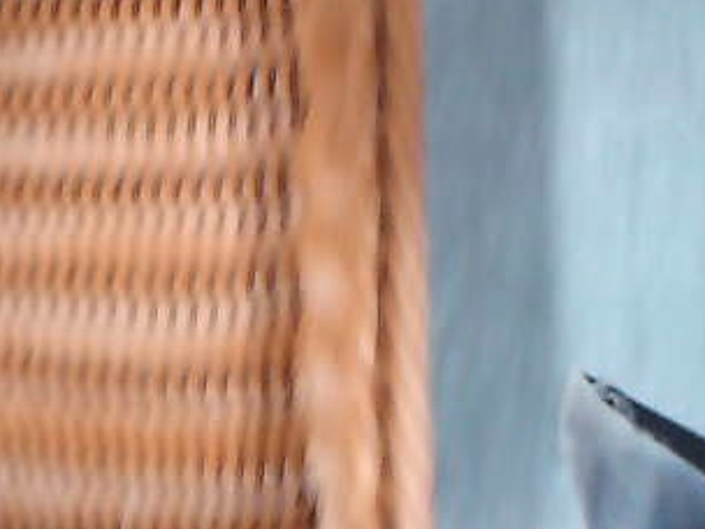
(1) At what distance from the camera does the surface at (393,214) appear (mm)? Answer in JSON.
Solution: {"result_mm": 195}
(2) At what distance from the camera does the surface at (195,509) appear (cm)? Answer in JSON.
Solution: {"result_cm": 26.4}
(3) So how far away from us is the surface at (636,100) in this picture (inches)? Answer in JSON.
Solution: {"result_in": 9.6}
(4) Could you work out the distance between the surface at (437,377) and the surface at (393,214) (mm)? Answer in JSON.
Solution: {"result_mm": 74}
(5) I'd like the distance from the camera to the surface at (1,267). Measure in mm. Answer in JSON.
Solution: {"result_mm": 260}
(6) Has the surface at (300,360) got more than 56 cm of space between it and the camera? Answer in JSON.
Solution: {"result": false}
